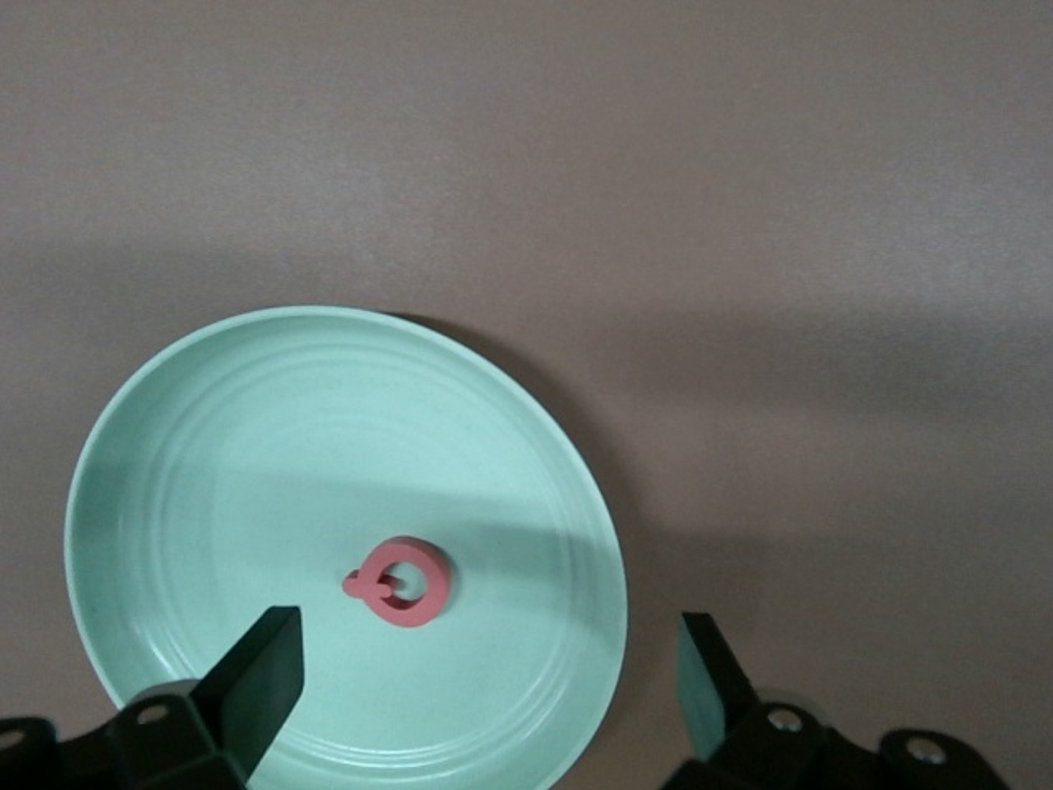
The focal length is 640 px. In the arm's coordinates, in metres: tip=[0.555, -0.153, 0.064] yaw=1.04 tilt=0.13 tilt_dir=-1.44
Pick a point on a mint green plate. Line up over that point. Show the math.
Mint green plate: pixel (287, 440)
Spot straight below the gripper: (521, 545)
Offset right in the image ≈ -0.086 m
Offset up in the image ≈ 0.038 m
Image right, in the arm's axes = (cos(yaw), sin(yaw)) = (cos(1.04), sin(1.04)) = (0.506, 0.862)
Image up, in the arm's axes = (-sin(yaw), cos(yaw)) = (-0.862, 0.506)
Move = offset right · image right + offset up · image up = -0.086 · (0.506, 0.862) + 0.038 · (-0.862, 0.506) = (-0.076, -0.055) m
New position = tip + move = (0.555, -0.153) + (-0.076, -0.055) = (0.479, -0.208) m
Length of the move = √((-0.076)² + (-0.055)²) = 0.094 m
Lined up to begin with (within 0.02 m)? 0.094 ≥ 0.02, so no
